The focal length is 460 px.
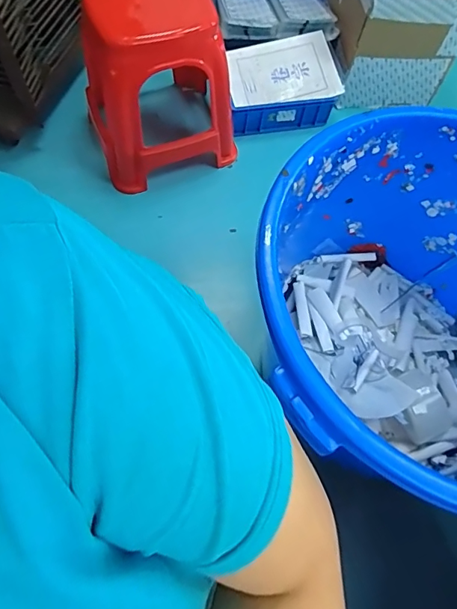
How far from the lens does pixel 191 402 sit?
0.20 metres

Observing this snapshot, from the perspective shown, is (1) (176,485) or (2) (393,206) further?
(2) (393,206)

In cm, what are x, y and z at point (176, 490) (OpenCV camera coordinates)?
(-2.0, 6.9, 20.5)

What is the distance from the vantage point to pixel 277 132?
1.32 m

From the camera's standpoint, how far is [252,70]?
1.27 metres

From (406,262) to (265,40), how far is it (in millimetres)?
796

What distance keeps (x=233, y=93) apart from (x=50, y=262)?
1.26m

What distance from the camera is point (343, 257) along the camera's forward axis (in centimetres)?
100.6

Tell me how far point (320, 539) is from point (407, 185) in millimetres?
712

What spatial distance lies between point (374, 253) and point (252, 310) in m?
0.35

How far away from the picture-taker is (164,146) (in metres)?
1.15

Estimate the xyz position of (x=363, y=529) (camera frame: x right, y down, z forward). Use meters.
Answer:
(0.293, 0.458, 1.115)

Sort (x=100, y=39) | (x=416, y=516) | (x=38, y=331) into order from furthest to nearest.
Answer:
(x=416, y=516), (x=100, y=39), (x=38, y=331)

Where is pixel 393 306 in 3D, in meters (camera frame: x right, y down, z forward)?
(0.366, -0.007, 1.033)

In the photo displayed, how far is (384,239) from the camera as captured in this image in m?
0.99

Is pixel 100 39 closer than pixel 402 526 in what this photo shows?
Yes

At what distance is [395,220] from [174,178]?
64.8 centimetres

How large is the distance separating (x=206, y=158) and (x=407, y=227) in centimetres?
60.1

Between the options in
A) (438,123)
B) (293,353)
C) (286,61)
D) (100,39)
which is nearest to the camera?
(293,353)

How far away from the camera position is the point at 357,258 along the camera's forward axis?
1011mm

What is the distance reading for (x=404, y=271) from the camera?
1049 millimetres

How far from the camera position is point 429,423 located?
36.64 inches
